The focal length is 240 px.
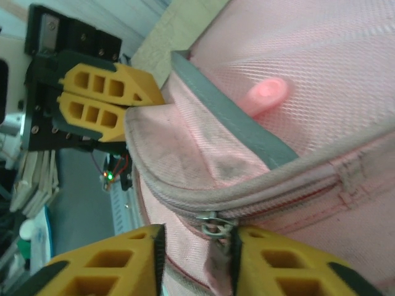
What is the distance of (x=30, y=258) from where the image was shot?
63.2 centimetres

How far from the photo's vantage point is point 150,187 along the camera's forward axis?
103mm

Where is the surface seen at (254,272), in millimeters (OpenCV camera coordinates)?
(14, 31, 59)

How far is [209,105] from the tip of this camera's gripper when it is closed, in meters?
0.057

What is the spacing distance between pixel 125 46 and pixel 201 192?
2.206 feet

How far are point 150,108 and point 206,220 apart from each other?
85mm

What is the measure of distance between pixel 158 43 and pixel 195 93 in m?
0.473

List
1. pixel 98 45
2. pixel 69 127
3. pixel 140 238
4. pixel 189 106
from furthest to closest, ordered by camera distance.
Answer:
pixel 98 45, pixel 69 127, pixel 189 106, pixel 140 238

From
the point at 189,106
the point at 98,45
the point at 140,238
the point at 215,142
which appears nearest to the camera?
the point at 140,238

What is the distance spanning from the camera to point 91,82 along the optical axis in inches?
6.14

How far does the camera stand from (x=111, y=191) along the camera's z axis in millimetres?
482

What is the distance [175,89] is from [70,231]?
552mm

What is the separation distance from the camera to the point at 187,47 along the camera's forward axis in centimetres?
45.7

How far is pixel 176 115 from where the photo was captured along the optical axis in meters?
0.132

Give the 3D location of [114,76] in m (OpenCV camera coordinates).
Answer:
(-0.052, -0.044, 0.153)

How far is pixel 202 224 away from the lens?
8.9cm

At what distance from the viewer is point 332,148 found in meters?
0.076

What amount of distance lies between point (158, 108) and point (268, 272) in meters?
0.109

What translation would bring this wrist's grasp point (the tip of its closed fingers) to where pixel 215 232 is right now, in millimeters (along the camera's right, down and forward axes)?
(6, -3, -7)

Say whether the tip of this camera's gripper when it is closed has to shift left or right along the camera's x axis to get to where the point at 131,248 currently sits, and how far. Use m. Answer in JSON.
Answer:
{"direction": "left", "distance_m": 0.020}

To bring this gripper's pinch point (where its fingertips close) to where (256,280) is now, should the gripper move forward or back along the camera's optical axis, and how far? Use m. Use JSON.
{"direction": "back", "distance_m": 0.038}

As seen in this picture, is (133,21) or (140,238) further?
(133,21)

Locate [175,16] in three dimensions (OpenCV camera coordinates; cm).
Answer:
(-4.5, -28.5, 52.8)

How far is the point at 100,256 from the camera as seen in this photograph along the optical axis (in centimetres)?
6.9

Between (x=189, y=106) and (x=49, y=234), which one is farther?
(x=49, y=234)

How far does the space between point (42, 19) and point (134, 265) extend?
0.178 m
